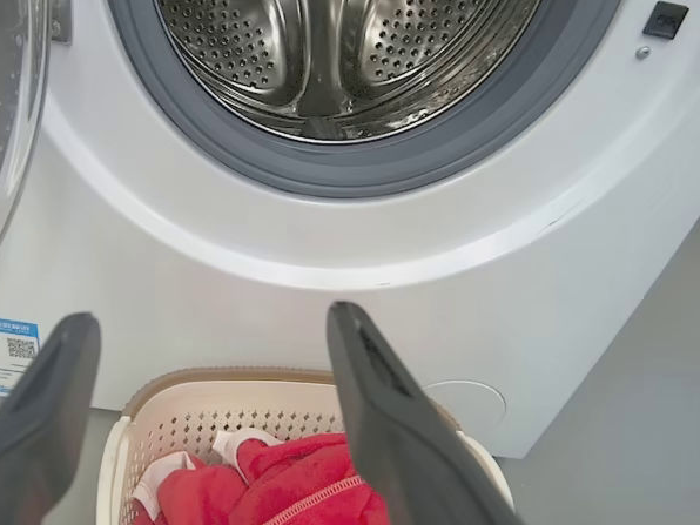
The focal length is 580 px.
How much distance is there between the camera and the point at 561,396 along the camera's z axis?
0.582 meters

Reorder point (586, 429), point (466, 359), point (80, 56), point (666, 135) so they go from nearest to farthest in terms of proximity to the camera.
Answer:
point (80, 56) → point (666, 135) → point (466, 359) → point (586, 429)

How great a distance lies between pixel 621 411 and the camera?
76.9 centimetres

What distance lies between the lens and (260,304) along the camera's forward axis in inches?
18.38

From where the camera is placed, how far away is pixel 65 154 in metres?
0.360

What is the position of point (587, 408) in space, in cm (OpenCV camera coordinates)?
(27.3, 17.0, 75.7)

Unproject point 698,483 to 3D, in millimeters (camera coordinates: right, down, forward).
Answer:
(368, 236, 711)

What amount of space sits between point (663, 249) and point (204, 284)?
0.348 m

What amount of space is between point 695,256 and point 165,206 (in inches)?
40.97

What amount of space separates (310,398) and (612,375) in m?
0.479

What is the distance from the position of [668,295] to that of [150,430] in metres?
0.866

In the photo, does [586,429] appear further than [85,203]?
Yes

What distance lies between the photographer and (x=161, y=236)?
0.415 m

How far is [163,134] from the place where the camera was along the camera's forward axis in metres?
0.383

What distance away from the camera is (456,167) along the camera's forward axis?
0.432 meters

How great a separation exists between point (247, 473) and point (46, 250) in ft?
0.754

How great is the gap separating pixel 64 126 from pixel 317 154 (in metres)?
0.183

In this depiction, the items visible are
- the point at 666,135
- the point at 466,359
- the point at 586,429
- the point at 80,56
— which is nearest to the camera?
the point at 80,56

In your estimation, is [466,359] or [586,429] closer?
[466,359]

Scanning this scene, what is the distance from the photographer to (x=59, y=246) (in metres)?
0.404

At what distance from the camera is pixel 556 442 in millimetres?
696

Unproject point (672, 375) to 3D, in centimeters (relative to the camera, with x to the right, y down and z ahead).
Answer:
(41.3, 14.6, 85.4)
